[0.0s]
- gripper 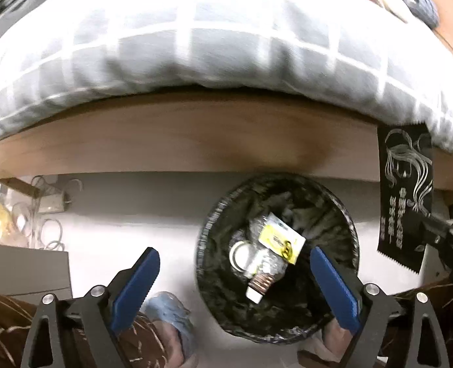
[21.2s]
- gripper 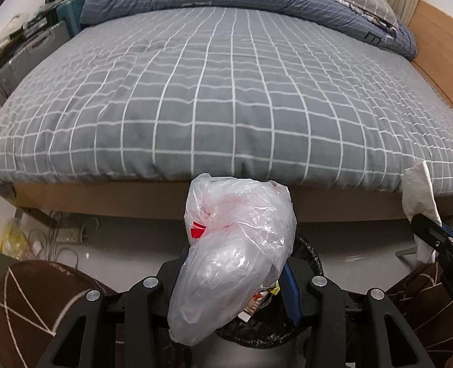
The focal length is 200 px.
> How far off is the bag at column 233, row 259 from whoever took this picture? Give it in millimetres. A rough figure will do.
Roughly 64 mm.
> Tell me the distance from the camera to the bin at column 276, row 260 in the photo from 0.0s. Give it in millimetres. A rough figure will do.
Roughly 404 mm.
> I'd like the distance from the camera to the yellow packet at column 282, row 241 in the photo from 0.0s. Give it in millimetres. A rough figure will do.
Roughly 404 mm.
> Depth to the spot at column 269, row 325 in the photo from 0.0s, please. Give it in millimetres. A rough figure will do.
Roughly 269 mm.
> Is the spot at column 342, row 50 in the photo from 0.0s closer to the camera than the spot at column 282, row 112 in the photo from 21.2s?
Yes.
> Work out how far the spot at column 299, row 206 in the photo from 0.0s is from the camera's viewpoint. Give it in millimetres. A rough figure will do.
Roughly 369 mm.
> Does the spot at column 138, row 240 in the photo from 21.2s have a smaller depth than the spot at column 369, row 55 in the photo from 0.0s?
No.
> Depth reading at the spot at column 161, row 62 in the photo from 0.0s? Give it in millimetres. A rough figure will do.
Roughly 100 mm.
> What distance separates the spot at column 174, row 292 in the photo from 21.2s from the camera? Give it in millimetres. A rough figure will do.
Roughly 66 mm.
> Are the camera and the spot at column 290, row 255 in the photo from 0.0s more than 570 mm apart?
No.
